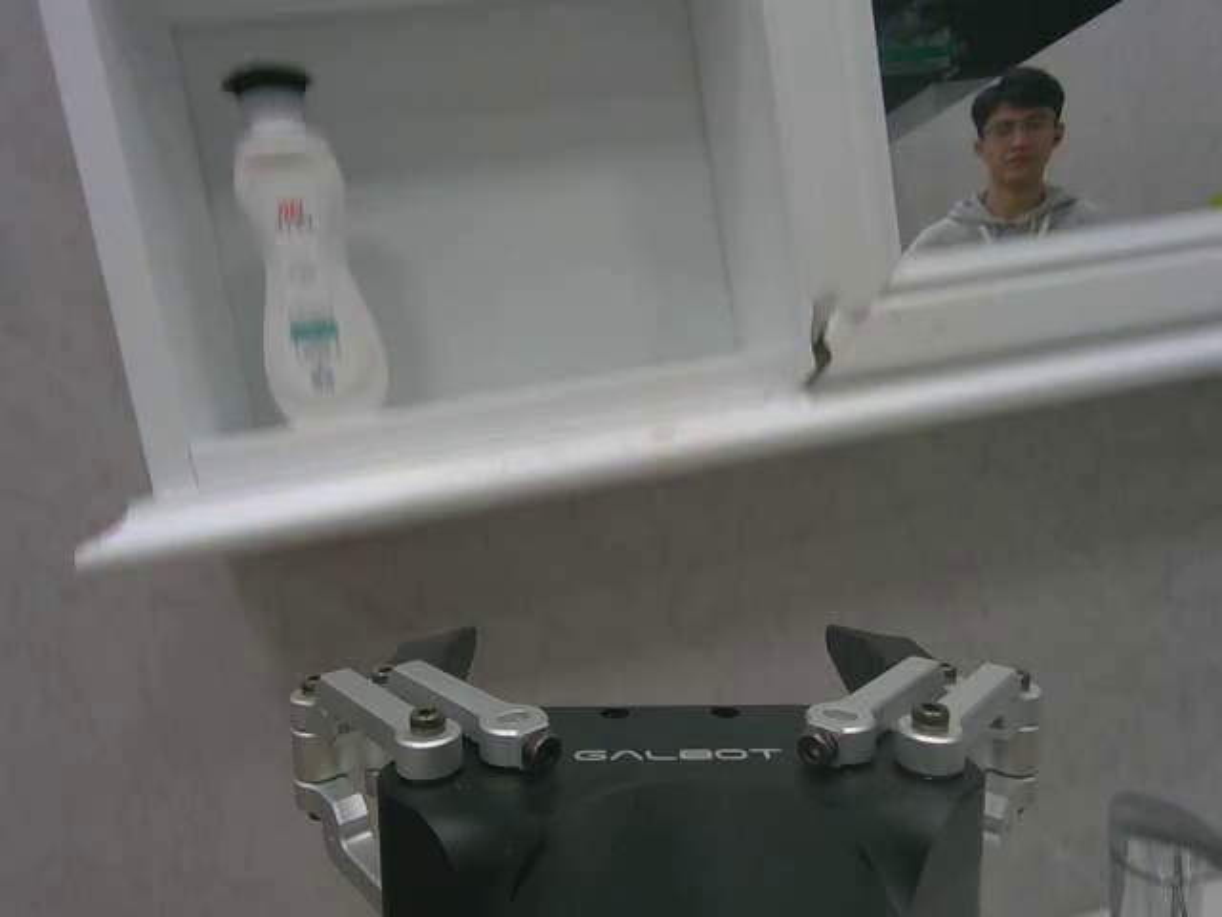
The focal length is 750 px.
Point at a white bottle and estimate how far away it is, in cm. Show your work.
Location: (302, 251)
Edges: (268, 64), (334, 412)
Span in pixels = √((334 − 268)² + (412 − 64)²) = 354 px
Physical span ≈ 15.4 cm
Distance = focal length × physical span ÷ span in pixels = 750 × 15.4 ÷ 354 = 32.6 cm
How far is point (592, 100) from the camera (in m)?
0.424
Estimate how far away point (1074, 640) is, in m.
0.506
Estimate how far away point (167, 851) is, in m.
0.427
